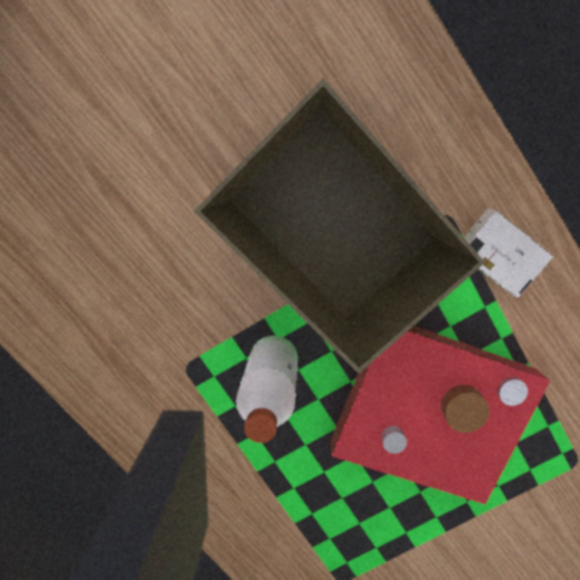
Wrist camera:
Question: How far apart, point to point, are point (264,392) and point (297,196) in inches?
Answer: 9 inches

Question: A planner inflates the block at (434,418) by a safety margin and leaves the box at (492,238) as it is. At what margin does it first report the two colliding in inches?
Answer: 3 inches

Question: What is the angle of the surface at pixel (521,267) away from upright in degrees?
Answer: 90°

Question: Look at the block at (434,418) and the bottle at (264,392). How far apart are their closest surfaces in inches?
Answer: 3 inches

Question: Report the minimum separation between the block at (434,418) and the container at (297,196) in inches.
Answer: 1 inch

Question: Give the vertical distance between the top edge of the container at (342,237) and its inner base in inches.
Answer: 6 inches

